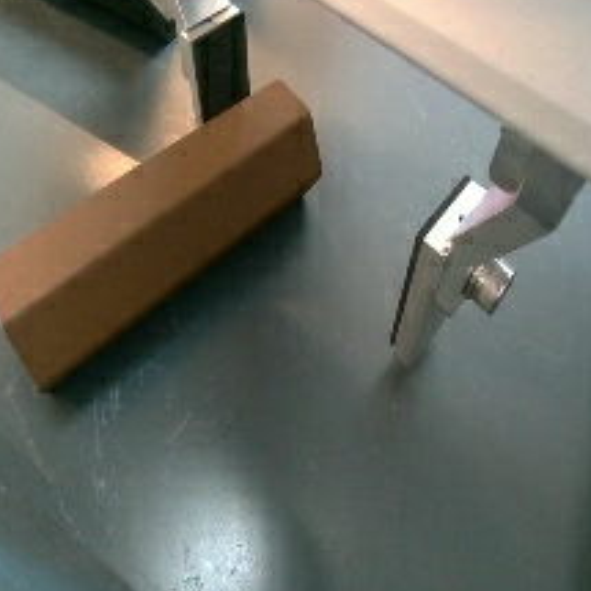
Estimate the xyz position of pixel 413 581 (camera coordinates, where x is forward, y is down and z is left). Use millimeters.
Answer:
(108, 55, -30)

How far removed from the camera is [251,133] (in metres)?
0.13

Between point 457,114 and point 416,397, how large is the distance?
10.8 centimetres

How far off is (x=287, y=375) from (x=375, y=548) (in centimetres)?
4.4

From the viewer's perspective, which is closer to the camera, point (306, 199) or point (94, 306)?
point (94, 306)

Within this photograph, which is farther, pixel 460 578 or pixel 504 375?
pixel 504 375

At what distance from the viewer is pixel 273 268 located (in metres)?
0.15

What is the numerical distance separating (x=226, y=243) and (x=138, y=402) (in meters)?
0.04

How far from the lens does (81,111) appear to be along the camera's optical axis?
0.18m

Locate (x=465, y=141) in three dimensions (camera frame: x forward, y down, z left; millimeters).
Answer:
(182, -49, -72)

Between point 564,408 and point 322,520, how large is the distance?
0.262 feet

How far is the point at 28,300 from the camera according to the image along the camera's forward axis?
104mm

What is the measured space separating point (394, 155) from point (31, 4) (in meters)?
0.19

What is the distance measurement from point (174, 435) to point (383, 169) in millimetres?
110

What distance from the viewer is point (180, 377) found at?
130 mm

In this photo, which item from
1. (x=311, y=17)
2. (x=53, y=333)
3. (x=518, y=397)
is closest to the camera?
(x=53, y=333)

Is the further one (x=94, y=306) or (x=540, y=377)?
(x=540, y=377)

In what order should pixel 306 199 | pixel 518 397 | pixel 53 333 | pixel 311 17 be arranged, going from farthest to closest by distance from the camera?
1. pixel 311 17
2. pixel 306 199
3. pixel 518 397
4. pixel 53 333

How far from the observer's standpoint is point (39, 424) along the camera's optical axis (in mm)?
121

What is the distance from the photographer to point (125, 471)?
11.7 cm

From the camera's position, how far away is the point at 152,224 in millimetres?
118

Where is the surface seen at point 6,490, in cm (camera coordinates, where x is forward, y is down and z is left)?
(10.3, 3.6, 7.1)

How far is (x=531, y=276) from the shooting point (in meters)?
0.15
